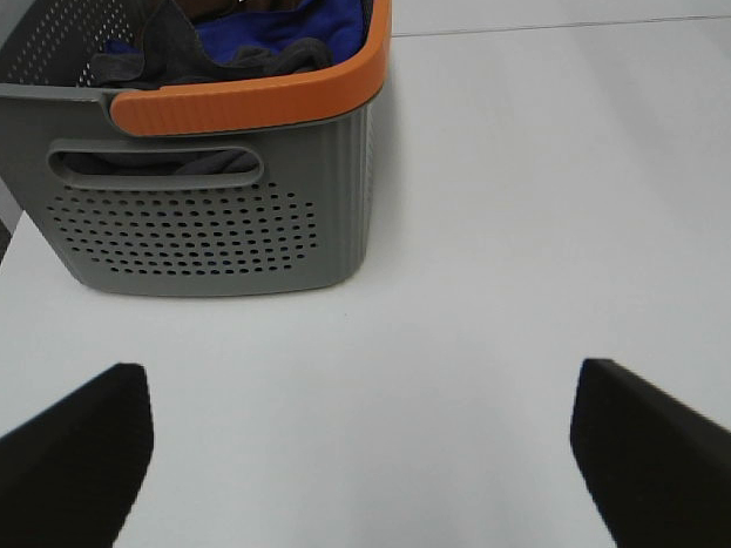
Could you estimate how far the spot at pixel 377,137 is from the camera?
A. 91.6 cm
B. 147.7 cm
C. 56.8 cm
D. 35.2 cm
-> C
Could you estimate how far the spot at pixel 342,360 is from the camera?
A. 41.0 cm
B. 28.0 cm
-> A
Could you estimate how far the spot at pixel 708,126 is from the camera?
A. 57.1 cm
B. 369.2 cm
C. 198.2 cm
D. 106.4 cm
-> A
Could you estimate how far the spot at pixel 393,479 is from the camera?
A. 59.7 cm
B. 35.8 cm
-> B
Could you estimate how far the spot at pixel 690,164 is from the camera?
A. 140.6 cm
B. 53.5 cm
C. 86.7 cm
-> B
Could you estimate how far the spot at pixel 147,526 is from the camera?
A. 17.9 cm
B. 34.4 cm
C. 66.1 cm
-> B
